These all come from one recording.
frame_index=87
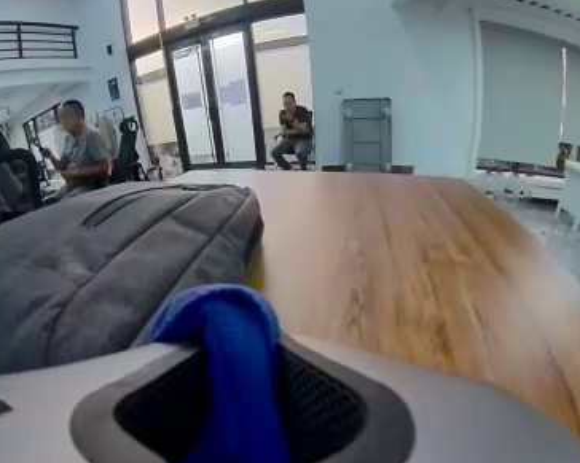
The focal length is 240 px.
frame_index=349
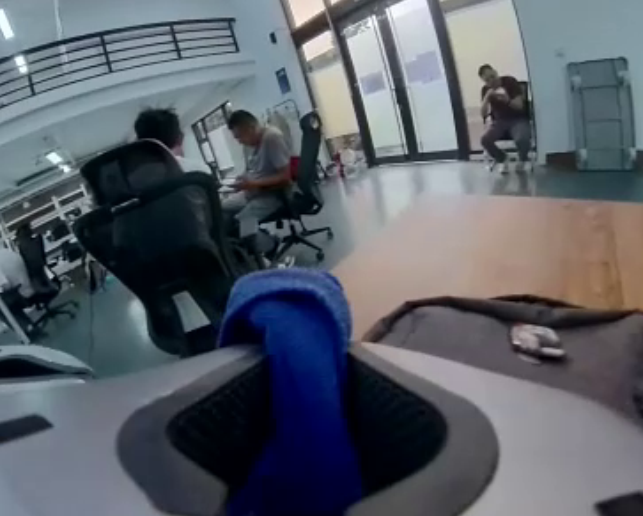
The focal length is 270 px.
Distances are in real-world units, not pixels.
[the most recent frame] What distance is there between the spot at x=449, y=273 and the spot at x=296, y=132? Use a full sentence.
From the spot at x=449, y=273 to the spot at x=296, y=132 it is 4.89 meters.
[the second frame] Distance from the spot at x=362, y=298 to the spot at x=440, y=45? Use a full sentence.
The distance from the spot at x=440, y=45 to the spot at x=362, y=298 is 3.92 meters.
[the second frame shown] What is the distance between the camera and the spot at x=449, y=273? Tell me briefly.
The spot at x=449, y=273 is at a depth of 0.44 meters.
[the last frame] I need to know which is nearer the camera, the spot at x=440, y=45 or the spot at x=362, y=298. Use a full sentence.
Comparing the spot at x=440, y=45 with the spot at x=362, y=298, the nearer to the camera is the spot at x=362, y=298.
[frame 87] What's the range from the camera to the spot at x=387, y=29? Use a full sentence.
The camera sees the spot at x=387, y=29 at a depth of 2.61 meters.
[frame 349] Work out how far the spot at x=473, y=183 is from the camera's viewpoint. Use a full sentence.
The camera is separated from the spot at x=473, y=183 by 2.71 meters.
